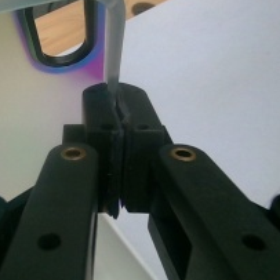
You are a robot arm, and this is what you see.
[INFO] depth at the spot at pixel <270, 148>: 14.8 inches
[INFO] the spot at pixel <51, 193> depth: 2.5 inches
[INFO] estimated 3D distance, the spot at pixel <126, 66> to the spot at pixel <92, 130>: 12.6 inches
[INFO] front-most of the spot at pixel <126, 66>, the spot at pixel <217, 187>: the spot at pixel <217, 187>
